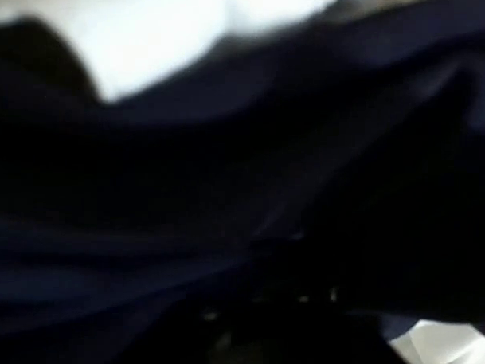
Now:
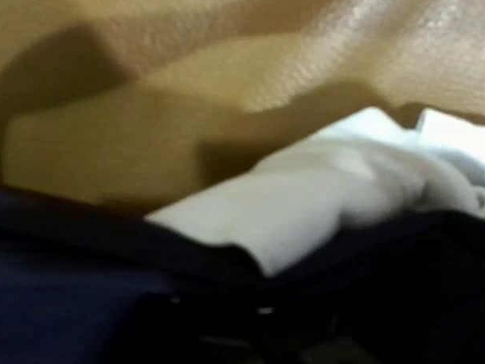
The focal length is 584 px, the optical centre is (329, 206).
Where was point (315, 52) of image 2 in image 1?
out of view
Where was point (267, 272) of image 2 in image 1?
moved
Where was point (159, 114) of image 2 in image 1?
out of view
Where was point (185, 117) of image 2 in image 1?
out of view
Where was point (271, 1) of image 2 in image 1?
out of view
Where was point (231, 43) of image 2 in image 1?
out of view
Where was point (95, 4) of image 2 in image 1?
out of view
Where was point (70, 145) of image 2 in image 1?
out of view
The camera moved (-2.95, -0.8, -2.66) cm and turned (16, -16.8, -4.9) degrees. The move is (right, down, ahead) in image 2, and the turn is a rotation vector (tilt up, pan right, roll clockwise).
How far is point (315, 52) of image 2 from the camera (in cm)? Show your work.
Match in image 1: out of view, so can't triangulate
Depth by eye ≈ 14.9 cm
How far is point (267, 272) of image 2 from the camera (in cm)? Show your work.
Match in image 1: it moved, so can't triangulate
Depth by eye ≈ 11.6 cm
